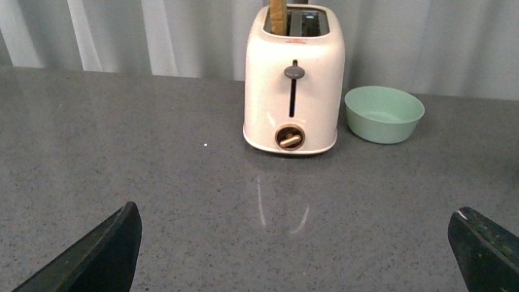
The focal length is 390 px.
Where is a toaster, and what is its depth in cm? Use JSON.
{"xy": [293, 70], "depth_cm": 45.3}
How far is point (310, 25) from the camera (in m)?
0.567
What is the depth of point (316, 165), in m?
0.536
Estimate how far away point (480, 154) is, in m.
0.568
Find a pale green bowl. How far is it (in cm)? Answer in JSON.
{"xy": [386, 106], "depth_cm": 65.6}
